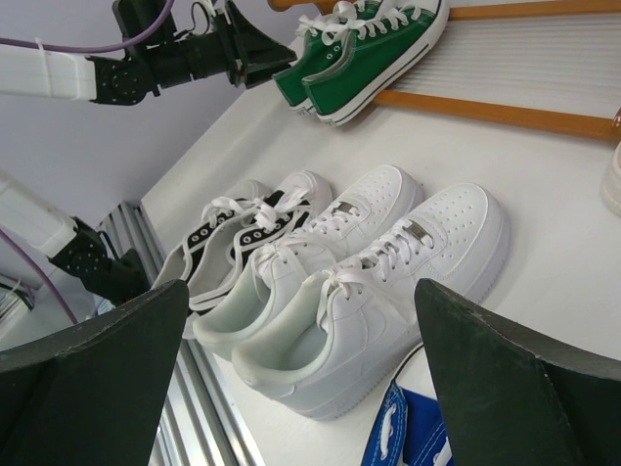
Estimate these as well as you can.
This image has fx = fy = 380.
Report the depth value at point x=13, y=130. Tell me briefly.
Point x=13, y=130 appears at a camera distance of 72.7 centimeters.

How far is point x=253, y=222 from where the picture was taken? Tell me briefly.
Point x=253, y=222 appears at a camera distance of 49.8 centimeters.

Quick one: depth of point x=30, y=151? Tell me briefly.
Point x=30, y=151 sits 75.6 centimeters from the camera.

How much distance separates the camera from point x=266, y=249? Tell me briefly.
The camera sees point x=266, y=249 at a depth of 37.3 centimeters.

quick q: point x=581, y=263 under 70 centimeters from the cam? Answer yes or no.
Yes

How far is point x=332, y=196 from me, looking through this camera? Tell me briefly.
The estimated depth of point x=332, y=196 from the camera is 52.6 centimeters.

